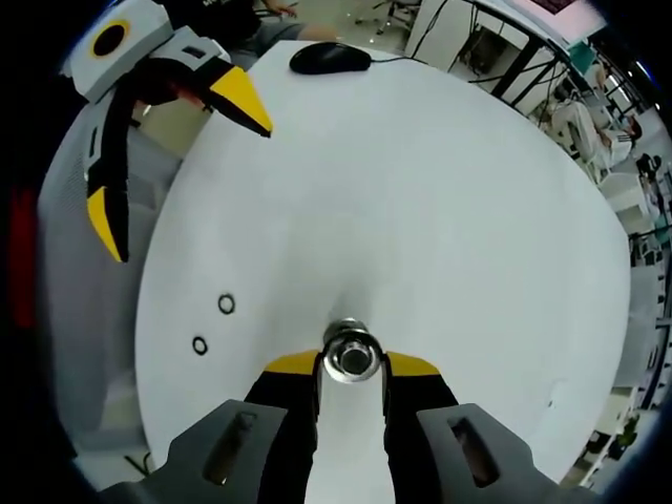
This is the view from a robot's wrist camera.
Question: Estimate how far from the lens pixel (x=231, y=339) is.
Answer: Pixel (x=231, y=339) sits about 16.9 centimeters away.

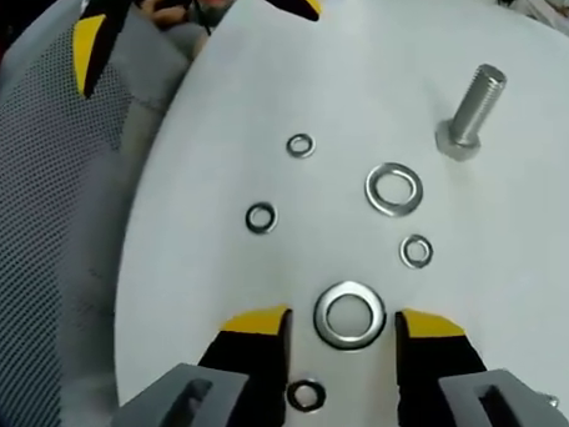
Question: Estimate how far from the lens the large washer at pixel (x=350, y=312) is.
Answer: The large washer at pixel (x=350, y=312) sits about 12.4 centimeters away.

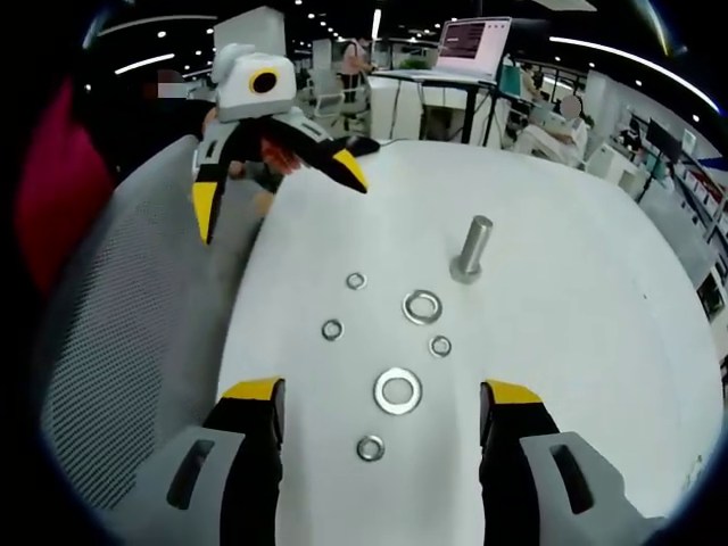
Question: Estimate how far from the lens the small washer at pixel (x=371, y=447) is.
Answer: The small washer at pixel (x=371, y=447) sits about 13.6 centimeters away.

